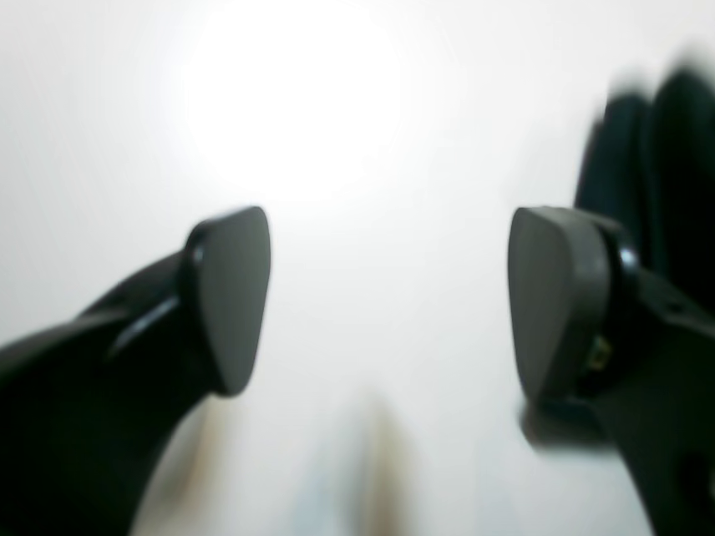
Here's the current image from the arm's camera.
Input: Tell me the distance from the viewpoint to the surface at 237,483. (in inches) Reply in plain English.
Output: Maybe 7.2 in.
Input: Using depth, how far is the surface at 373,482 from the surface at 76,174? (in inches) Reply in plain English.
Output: 6.9 in or so.
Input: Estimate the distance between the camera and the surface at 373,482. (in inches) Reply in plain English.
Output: 7.7 in, roughly.
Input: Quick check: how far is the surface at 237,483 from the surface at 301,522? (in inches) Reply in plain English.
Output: Best guess: 1.2 in.
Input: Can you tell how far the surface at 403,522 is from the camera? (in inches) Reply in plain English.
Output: It's roughly 7.7 in from the lens.
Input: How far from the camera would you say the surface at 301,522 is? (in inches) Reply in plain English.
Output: Maybe 7.4 in.
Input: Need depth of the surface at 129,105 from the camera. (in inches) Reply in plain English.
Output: 7.8 in or so.
